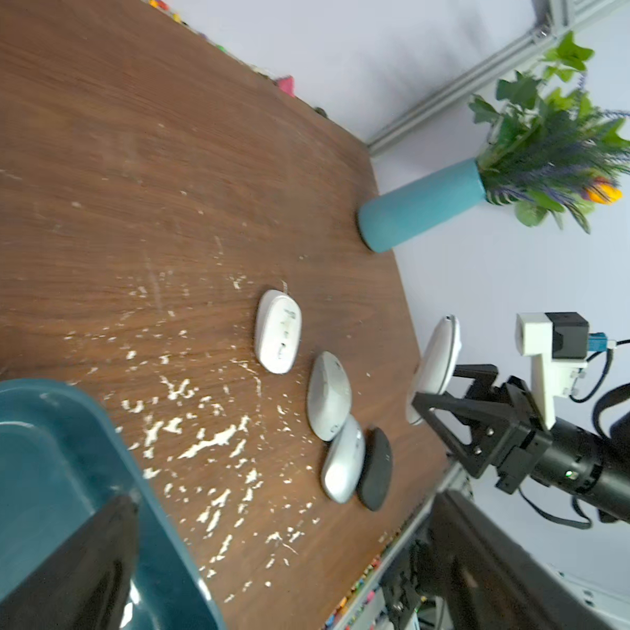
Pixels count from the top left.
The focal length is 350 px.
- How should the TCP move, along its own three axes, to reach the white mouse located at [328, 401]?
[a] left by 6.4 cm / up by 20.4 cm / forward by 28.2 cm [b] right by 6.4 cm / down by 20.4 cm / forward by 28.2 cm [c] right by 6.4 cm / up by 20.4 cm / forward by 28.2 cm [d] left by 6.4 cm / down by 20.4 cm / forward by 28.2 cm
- [b] right by 6.4 cm / down by 20.4 cm / forward by 28.2 cm
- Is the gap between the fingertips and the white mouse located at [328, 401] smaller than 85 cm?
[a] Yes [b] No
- [a] Yes
